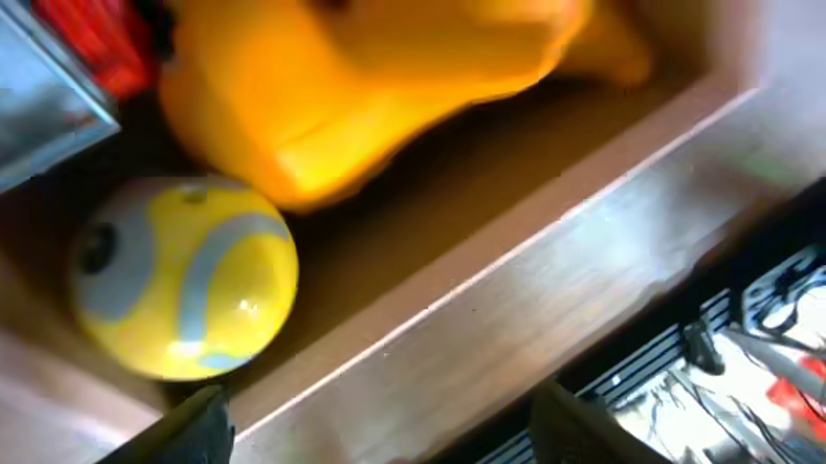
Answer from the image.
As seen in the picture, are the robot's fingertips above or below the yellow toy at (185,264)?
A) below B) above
A
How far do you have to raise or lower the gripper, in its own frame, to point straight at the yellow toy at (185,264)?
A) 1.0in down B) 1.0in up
B
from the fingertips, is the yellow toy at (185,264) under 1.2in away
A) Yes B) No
B
